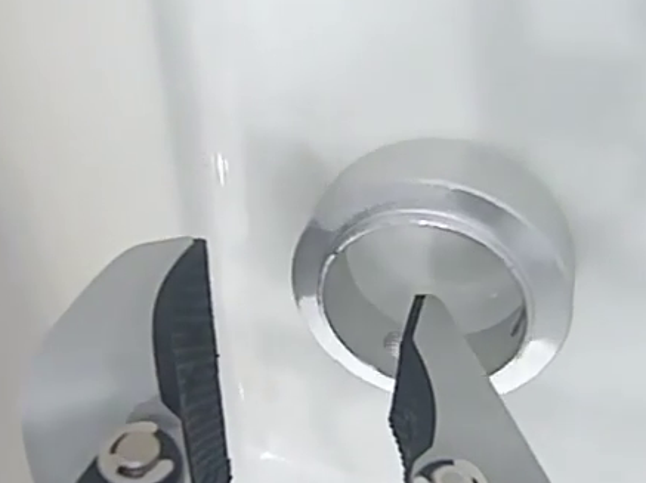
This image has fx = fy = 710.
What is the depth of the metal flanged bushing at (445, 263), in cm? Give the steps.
Physical size ≈ 4.9 cm
Edges: (293, 260), (574, 267)
Size in the image = √((574 - 293)² + (267 - 260)²) = 281 px
Depth = focal length · physical size / size in the image = 710 · 4.9 / 281 = 12.4 cm
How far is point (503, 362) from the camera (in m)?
0.13
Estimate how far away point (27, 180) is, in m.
0.16
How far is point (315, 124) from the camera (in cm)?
12.5
